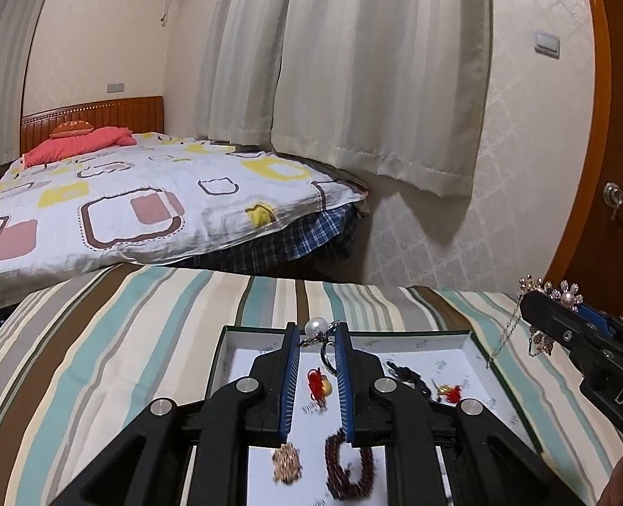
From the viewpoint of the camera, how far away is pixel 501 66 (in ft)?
1.88

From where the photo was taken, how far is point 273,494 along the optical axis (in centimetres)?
16.6

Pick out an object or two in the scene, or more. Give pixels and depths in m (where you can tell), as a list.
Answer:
- red tassel charm (318, 385): 0.272 m
- gold pearl brooch (552, 290)
- striped bedspread (90, 347): 0.258 m
- pearl ring (320, 333)
- dark red bead bracelet (348, 467)
- green tray (220, 360): 0.270 m

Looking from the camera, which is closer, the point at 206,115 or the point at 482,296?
the point at 482,296

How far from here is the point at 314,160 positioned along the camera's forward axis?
3.696ft

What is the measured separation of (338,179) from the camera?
1.03m

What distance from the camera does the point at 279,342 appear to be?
12.46 inches

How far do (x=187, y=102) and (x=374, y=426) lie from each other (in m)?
2.40

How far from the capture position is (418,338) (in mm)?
335

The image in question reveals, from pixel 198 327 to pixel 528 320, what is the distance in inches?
13.70

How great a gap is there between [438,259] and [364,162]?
1.406 ft

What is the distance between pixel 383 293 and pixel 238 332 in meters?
0.28

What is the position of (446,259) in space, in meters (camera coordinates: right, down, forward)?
(0.473, 0.019, 0.903)

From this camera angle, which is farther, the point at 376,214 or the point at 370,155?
the point at 376,214

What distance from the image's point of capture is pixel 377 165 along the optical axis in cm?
93.3

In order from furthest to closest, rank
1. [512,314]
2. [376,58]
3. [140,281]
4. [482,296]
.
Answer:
1. [376,58]
2. [482,296]
3. [512,314]
4. [140,281]

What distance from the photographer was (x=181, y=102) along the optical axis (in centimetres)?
190.6

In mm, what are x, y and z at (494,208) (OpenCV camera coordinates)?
(578, -146, 745)
